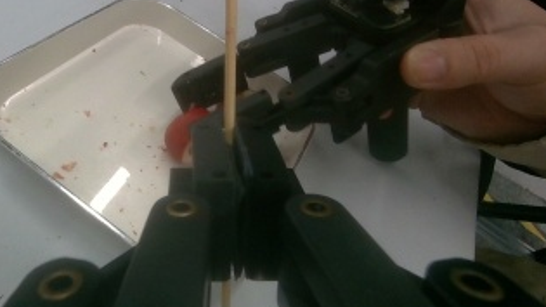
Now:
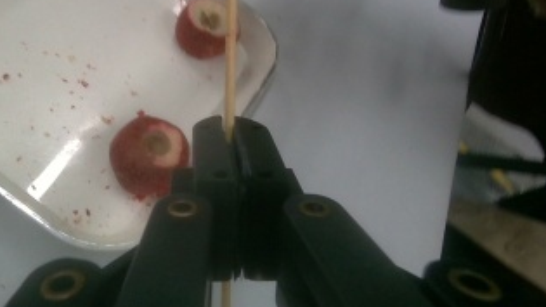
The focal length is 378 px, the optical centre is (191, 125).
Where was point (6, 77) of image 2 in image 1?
[105, 145]
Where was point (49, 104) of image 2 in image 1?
[139, 166]
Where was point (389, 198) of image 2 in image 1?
[419, 242]
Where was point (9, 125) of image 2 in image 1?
[112, 183]
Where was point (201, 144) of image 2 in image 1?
on the gripper
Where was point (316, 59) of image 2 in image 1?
hidden
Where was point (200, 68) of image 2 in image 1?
hidden
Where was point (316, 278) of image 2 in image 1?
on the gripper
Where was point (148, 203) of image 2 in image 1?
hidden
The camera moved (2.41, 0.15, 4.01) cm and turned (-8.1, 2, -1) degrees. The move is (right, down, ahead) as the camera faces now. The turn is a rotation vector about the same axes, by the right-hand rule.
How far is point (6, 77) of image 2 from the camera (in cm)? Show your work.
Match in image 1: (105, 145)
Lens distortion: small
With the camera's turn undone = (105, 145) rotated by (8.1, -2, 1) degrees = (91, 90)
Disparity in x = 91 - 6 = 85 px
Pixels from centre = 91 - 191 = -100 px
Depth = (focal length * move right - pixels from centre * move ahead) / disparity = (378 * 2.41 - (-100) * 4.01) / 85 = (910.98 - (-401)) / 85 = 1311.98 / 85 = 15.4 cm
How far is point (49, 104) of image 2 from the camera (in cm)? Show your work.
Match in image 1: (139, 166)
Lens distortion: small
With the camera's turn undone = (139, 166) rotated by (8.1, -2, 1) degrees = (126, 111)
Disparity in x = 126 - 49 = 77 px
Pixels from centre = 126 - 191 = -65 px
Depth = (focal length * move right - pixels from centre * move ahead) / disparity = (378 * 2.41 - (-65) * 4.01) / 77 = (910.98 - (-260.65)) / 77 = 1171.63 / 77 = 15.2 cm
